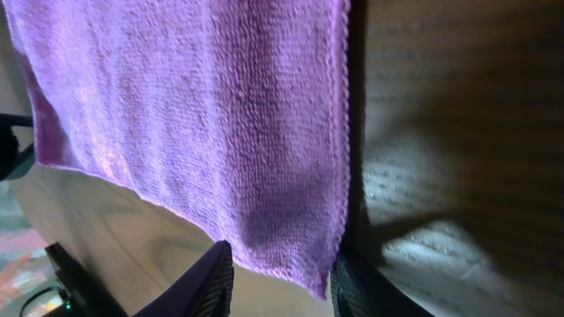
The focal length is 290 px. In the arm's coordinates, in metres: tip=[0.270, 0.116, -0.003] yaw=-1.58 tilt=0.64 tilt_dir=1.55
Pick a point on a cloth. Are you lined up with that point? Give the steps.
Cloth: pixel (189, 91)
Spot straight below the gripper: (292, 249)
Gap right in the image ≈ -0.053 m
Gap up in the image ≈ 0.049 m
Image right, in the arm's axes = (cos(yaw), sin(yaw)) = (cos(-1.58), sin(-1.58)) = (-0.009, -1.000)
Image up, in the arm's axes = (-sin(yaw), cos(yaw)) = (1.000, -0.009)
Move = gap right × image right + gap up × image up = -0.053 × (-0.009, -1.000) + 0.049 × (1.000, -0.009) = (0.049, 0.053) m
Target = tip + move = (0.270, 0.116) + (0.049, 0.053) = (0.319, 0.169) m
Distance to move = √(0.049² + 0.053²) = 0.072 m
Lined up (within 0.02 m)? 0.072 ≥ 0.02, so no
